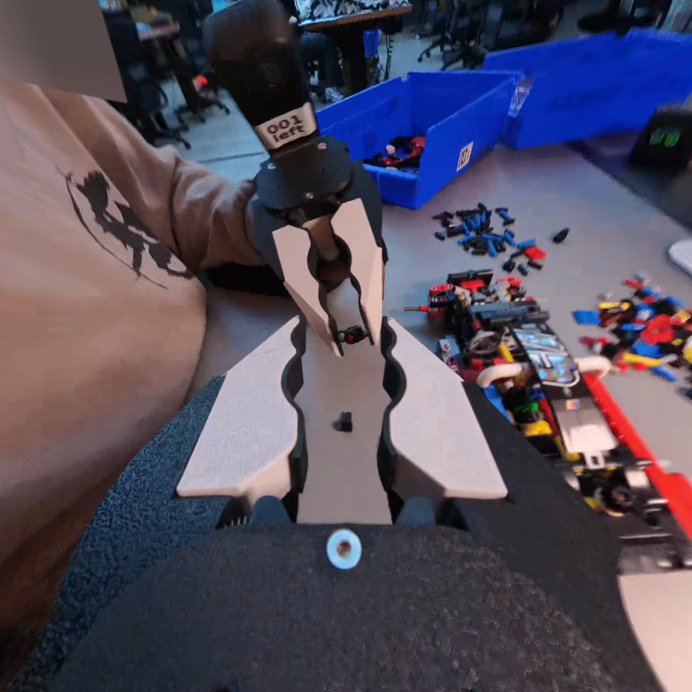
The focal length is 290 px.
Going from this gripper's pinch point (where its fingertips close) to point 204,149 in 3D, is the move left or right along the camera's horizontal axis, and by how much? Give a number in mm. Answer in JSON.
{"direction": "left", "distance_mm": 1462}

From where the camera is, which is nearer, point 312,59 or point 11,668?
point 11,668

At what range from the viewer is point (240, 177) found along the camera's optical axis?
2435 millimetres

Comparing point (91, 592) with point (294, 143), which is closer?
point (91, 592)

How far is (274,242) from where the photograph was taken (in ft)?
0.678

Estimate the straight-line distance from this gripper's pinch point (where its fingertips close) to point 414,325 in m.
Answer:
0.155

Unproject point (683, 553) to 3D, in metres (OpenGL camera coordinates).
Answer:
(0.150, -0.092, -0.129)

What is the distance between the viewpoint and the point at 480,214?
40.4 centimetres

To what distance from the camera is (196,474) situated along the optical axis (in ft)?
0.214

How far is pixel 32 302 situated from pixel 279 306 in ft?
0.633

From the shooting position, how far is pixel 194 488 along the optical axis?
0.205ft

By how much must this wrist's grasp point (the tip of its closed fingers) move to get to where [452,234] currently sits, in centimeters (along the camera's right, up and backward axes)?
(13.8, 13.1, -22.4)

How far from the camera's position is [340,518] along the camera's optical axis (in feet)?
0.631

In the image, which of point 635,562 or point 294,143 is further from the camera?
point 294,143

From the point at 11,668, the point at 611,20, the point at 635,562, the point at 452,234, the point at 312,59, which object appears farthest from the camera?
the point at 312,59

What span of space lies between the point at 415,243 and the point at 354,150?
0.919 feet

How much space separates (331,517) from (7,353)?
0.212 metres

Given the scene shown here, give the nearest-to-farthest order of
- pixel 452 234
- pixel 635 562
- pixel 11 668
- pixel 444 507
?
pixel 444 507, pixel 635 562, pixel 11 668, pixel 452 234

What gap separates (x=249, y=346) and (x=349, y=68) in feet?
10.931

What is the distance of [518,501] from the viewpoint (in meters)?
0.061

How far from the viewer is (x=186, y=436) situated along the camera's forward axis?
7.4cm

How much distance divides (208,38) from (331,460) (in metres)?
0.250

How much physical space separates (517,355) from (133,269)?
0.334 meters

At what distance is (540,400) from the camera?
18.5cm

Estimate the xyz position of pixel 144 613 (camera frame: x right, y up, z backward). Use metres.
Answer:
(-0.029, -0.039, -0.043)

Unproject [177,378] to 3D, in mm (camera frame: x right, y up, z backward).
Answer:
(-150, -29, -258)

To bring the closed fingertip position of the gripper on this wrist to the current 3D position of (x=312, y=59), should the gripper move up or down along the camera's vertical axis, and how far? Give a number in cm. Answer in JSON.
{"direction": "up", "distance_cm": 291.9}
